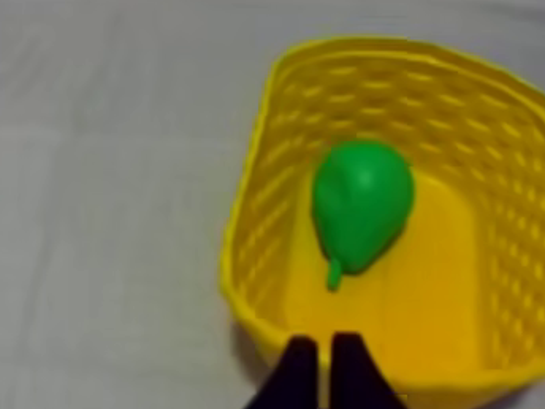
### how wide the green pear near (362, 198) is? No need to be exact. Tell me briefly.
Around 6 centimeters across.

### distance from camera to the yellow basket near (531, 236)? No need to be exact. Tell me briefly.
Around 36 centimeters.

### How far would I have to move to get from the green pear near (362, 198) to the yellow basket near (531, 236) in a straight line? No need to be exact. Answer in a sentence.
I'd say 10 centimeters.

